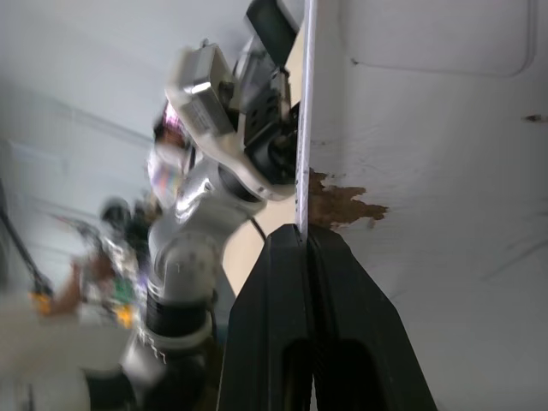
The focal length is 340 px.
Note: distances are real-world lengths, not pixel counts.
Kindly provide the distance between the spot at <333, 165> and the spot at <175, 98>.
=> 9.4 cm
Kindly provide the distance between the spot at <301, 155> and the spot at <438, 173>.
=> 5.6 cm
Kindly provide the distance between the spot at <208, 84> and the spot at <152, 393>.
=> 24.2 cm
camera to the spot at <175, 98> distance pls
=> 16.5 cm
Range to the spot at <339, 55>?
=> 12.5 cm
